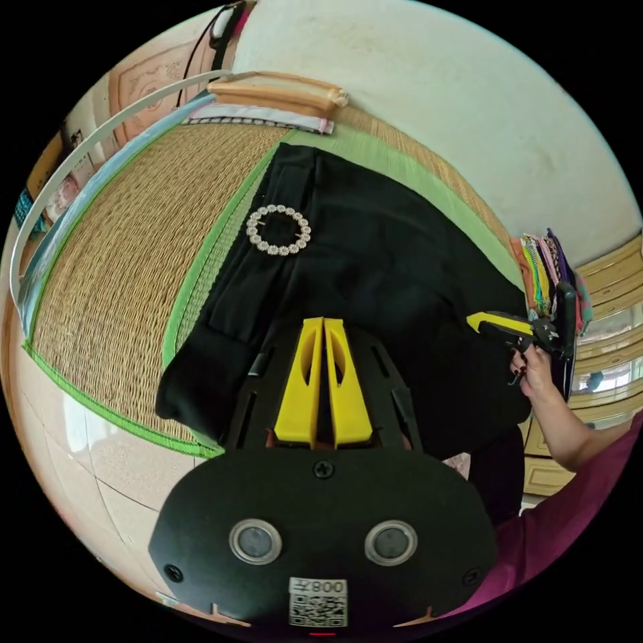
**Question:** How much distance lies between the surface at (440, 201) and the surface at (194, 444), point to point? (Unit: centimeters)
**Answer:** Around 90.5 cm.

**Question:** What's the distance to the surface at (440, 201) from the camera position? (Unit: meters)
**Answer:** Around 0.511 m.

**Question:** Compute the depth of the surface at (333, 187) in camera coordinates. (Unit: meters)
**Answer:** Around 0.305 m.

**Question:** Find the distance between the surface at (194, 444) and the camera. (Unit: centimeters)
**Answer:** Around 17.2 cm.

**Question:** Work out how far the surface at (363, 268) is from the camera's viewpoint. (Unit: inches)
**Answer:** Around 11.5 in.

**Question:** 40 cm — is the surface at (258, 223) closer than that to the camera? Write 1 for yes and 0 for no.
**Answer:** 1

